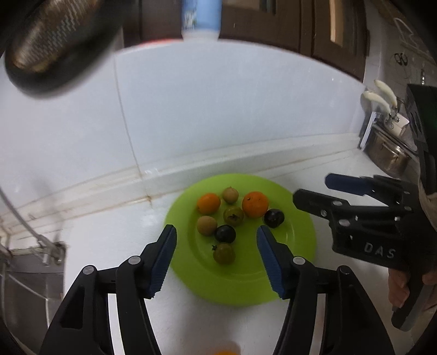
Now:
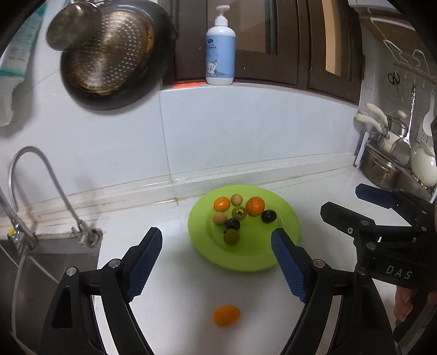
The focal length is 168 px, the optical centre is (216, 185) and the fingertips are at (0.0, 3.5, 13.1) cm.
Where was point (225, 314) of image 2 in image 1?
out of view
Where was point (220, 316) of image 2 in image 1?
out of view
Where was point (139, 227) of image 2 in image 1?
[108, 237]
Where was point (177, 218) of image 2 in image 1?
[153, 224]
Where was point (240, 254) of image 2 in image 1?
[238, 278]
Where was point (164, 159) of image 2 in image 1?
[127, 145]
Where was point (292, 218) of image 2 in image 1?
[304, 219]
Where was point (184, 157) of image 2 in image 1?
[153, 141]
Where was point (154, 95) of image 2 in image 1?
[108, 60]
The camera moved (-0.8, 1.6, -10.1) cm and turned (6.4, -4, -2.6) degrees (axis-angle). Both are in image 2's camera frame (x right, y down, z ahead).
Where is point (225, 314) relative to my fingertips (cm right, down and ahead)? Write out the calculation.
Match in image 1: out of view, so can't triangulate
Depth by eye ≈ 16.8 cm
Right of the camera ≈ 1.2 cm
Down from the camera ≈ 16.6 cm
Offset = (right, down, depth) - fingertips = (1.2, 16.6, 16.8) - (0.0, 3.5, 13.1) = (1.2, 13.1, 3.7) cm
Would closing now pinch that exact spot? no
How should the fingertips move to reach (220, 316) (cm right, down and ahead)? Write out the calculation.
Match in image 1: out of view, so can't triangulate
Depth by eye ≈ 16.7 cm
Right of the camera ≈ 0.6 cm
Down from the camera ≈ 16.8 cm
Offset = (right, down, depth) - fingertips = (0.6, 16.8, 16.7) - (0.0, 3.5, 13.1) = (0.6, 13.3, 3.6) cm
Would closing now pinch that exact spot? no
